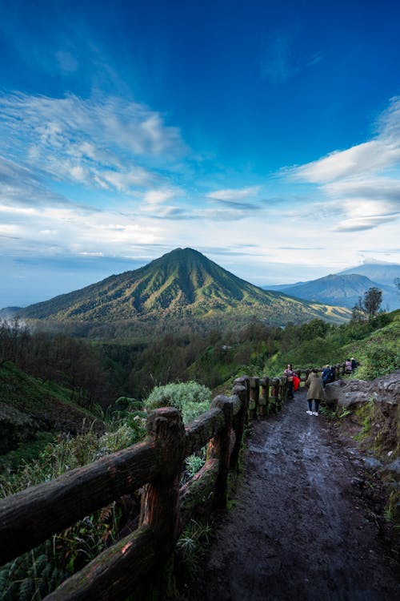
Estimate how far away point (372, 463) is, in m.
5.887
